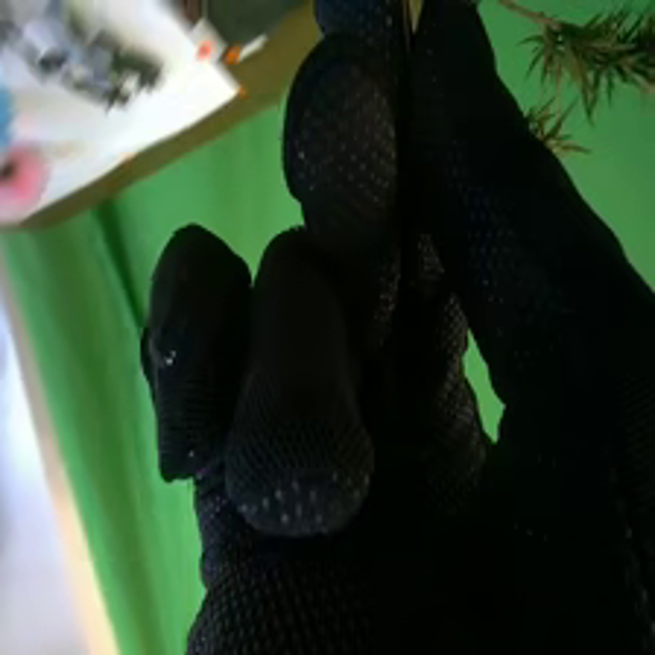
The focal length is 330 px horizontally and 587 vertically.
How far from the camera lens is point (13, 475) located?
2503 mm

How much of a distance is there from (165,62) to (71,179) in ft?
0.600

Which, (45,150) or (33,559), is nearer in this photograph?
(45,150)

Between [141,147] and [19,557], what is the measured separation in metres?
3.279

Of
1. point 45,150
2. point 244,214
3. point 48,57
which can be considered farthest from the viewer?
point 244,214

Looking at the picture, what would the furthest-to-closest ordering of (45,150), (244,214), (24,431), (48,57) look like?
(24,431) > (244,214) > (45,150) > (48,57)

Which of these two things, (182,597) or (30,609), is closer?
(182,597)

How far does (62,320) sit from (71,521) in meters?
2.471

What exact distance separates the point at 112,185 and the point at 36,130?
0.157m

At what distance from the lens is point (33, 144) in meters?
0.284

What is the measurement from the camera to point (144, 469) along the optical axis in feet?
3.076

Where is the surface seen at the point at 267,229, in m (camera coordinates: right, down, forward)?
(-0.152, -0.128, 0.793)

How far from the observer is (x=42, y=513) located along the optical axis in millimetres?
2537

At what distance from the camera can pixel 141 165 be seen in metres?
0.404

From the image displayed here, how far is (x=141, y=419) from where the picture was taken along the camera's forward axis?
92.1 cm

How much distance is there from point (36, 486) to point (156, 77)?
3.199 meters

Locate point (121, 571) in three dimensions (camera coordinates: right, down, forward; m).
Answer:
(-0.583, 0.387, 0.910)

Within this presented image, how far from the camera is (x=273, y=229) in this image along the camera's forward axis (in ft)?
2.601

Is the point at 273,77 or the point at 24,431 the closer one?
the point at 273,77

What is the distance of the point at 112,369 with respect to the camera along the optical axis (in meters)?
0.881

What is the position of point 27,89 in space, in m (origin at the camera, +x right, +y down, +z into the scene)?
(-0.213, -0.093, 0.231)

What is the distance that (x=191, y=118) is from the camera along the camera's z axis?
358 mm

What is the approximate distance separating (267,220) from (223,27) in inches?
20.92
